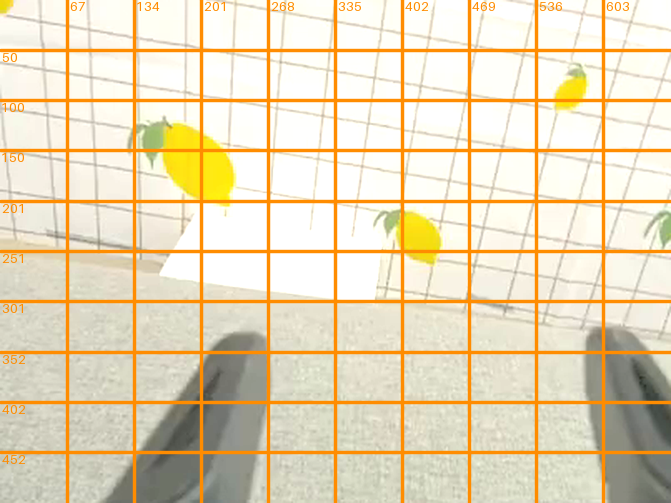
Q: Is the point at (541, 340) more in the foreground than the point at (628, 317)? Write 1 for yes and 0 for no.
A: 1
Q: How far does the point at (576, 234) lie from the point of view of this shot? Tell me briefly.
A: Roughly 92 cm from the viewpoint.
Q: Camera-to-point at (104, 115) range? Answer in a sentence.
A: I'd say 91 cm.
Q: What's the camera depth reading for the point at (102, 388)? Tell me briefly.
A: Roughly 34 cm from the viewpoint.
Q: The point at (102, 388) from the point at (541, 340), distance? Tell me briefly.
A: Somewhere around 22 cm.
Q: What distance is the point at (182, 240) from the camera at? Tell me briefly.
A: About 91 cm from the camera.
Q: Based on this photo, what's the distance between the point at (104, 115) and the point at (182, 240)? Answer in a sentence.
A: I get 16 cm.
